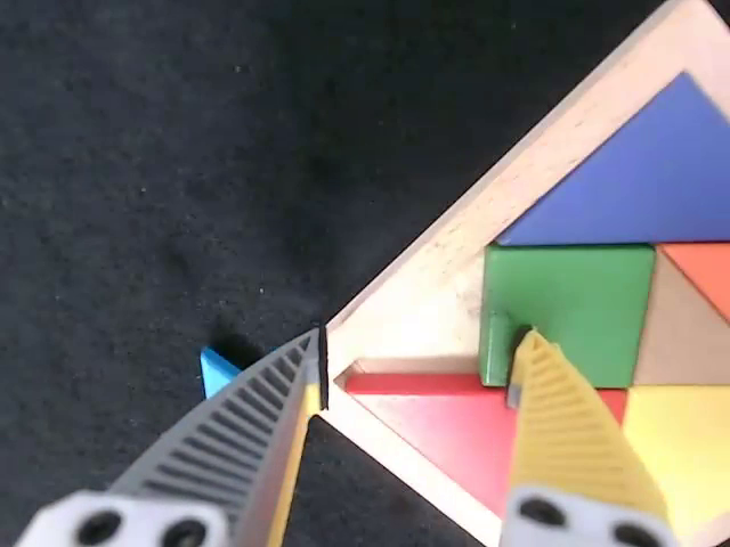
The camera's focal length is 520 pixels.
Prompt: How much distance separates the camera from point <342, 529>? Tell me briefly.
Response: Its depth is about 15.1 cm.

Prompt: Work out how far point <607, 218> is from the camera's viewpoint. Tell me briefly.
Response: 10.9 cm, roughly.

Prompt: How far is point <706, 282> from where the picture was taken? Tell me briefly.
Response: It's about 11.2 cm away.

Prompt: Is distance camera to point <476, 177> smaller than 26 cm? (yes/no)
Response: Yes.

